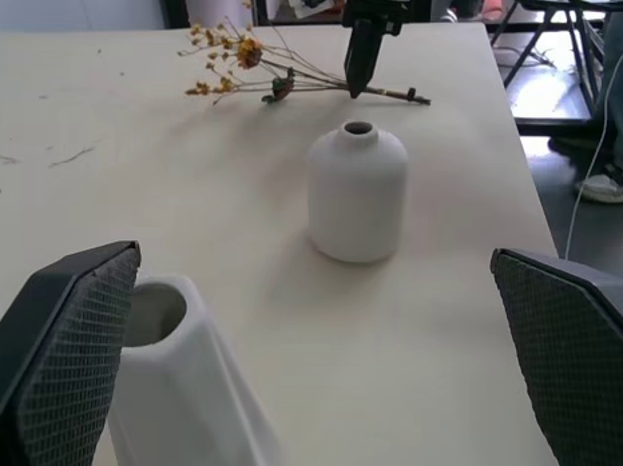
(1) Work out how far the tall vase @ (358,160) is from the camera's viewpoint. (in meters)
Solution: 0.328
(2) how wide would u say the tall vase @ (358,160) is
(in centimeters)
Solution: 6.3
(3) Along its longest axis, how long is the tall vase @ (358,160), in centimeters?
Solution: 9.6
